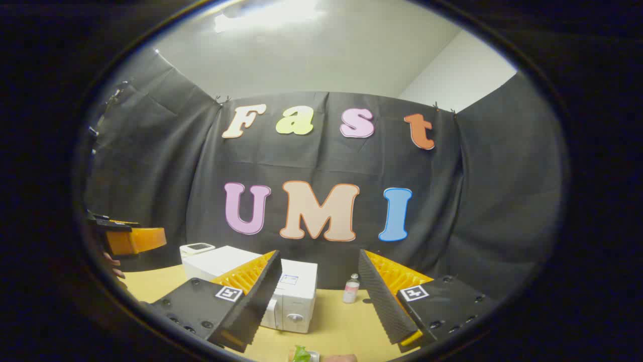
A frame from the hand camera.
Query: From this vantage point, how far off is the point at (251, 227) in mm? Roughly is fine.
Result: 766 millimeters
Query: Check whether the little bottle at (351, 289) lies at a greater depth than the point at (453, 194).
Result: no
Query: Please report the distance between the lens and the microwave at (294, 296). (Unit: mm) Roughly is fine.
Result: 313 millimeters
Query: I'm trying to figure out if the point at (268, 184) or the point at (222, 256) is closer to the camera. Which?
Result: the point at (222, 256)
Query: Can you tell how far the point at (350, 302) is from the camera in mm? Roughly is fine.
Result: 541 millimeters
